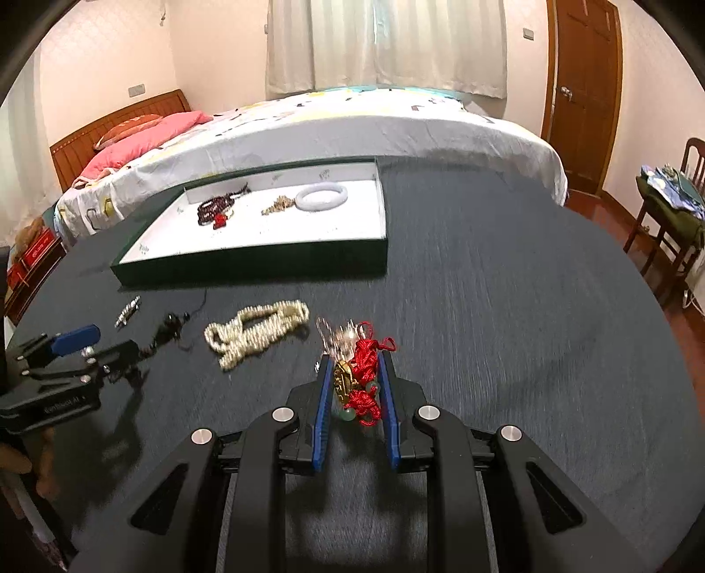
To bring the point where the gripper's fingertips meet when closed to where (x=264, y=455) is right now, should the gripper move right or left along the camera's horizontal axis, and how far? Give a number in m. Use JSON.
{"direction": "left", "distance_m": 0.025}

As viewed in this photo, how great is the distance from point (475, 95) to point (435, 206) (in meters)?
1.771

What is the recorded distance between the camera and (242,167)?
0.536 metres

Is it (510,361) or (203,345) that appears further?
(203,345)

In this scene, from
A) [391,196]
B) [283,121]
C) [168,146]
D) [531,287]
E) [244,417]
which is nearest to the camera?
[244,417]

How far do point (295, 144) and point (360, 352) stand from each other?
531 millimetres

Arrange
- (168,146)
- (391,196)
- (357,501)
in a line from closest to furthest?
(357,501), (391,196), (168,146)

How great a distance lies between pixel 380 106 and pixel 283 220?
52.7 cm

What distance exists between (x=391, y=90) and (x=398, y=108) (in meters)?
1.150

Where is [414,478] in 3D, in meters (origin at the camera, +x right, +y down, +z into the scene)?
(0.030, 0.096, 0.116)

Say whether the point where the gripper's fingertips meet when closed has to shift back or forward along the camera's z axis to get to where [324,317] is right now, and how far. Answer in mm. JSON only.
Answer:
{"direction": "forward", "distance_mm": 69}

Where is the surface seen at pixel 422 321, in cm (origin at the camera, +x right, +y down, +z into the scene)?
(4.8, 1.8, 19.0)

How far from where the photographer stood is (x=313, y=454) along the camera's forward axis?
0.208 feet

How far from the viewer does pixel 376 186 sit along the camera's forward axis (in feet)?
1.122

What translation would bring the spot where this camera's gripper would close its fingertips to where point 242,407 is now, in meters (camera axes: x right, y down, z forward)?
(-0.073, 0.035, 0.020)

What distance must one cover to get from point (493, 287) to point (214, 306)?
240 millimetres

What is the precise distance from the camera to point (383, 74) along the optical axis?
1324 mm

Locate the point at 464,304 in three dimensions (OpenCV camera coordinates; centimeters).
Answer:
(8.4, 0.7, 19.8)

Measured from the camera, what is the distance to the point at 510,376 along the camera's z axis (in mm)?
151

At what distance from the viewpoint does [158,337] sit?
0.184m

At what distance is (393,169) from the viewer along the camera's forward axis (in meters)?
0.422

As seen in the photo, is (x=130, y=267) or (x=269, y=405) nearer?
(x=269, y=405)

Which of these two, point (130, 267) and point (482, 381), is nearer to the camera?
point (482, 381)

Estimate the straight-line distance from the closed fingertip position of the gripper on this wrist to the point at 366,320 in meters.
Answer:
0.068

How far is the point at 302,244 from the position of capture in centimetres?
20.6

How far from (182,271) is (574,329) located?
36.1 centimetres

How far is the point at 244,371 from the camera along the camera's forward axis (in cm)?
16.8
